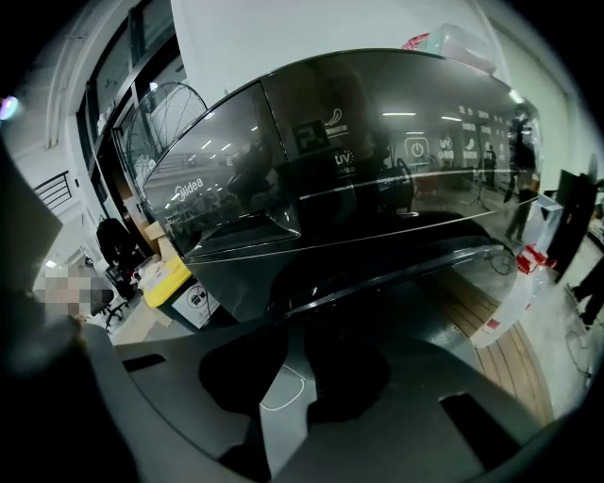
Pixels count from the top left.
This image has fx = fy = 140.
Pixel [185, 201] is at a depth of 12 centimeters.
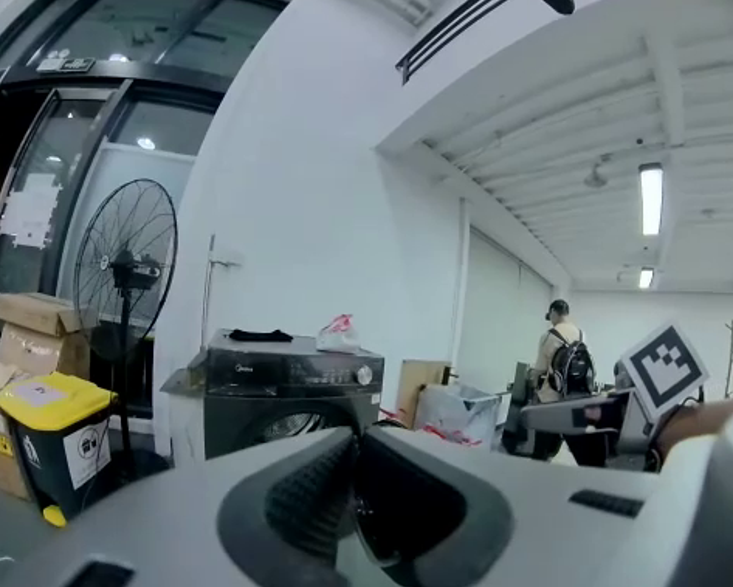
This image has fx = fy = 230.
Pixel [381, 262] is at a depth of 178 centimeters.
